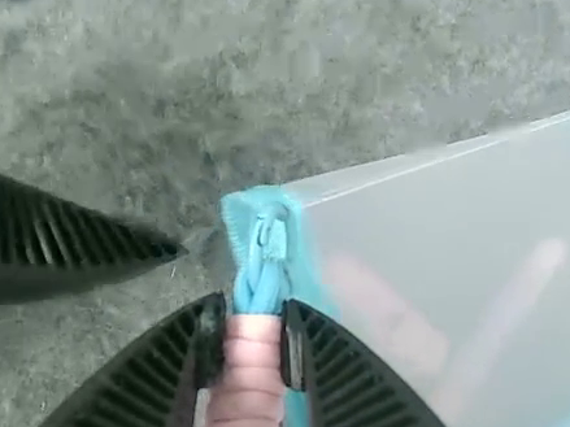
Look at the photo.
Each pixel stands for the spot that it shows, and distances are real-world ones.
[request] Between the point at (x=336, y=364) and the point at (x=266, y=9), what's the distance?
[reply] 17.5 cm.
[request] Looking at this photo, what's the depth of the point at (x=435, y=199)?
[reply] 23.6 cm.
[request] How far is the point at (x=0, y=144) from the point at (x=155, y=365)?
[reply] 15.0 cm.
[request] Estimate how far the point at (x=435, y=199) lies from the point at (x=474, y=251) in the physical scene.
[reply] 2.6 cm.
